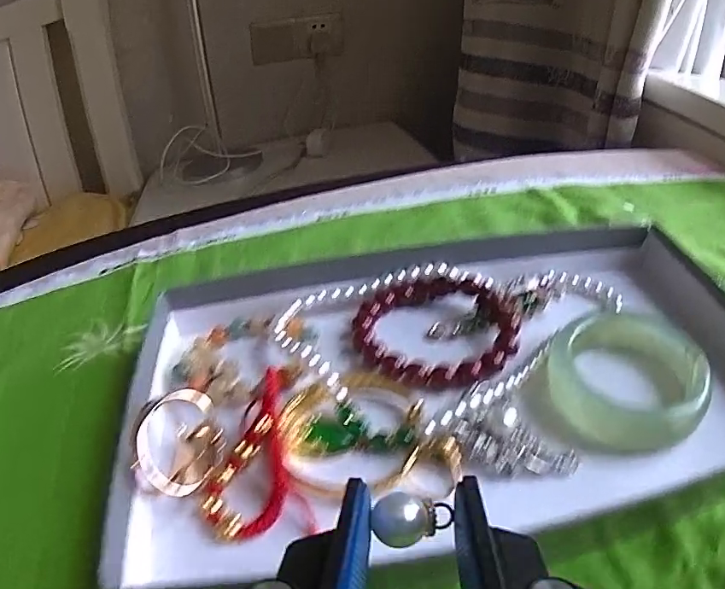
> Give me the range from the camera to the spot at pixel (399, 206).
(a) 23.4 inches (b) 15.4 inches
(b)
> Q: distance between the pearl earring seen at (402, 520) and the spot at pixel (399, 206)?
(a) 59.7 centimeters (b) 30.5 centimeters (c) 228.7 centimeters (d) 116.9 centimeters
(b)
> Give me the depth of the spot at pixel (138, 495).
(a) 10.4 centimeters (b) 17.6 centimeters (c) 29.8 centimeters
(b)
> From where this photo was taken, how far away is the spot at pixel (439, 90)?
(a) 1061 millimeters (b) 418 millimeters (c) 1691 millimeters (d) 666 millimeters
(a)
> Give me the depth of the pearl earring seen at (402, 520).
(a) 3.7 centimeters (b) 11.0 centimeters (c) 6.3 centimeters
(b)
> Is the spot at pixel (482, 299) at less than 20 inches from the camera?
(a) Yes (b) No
(a)
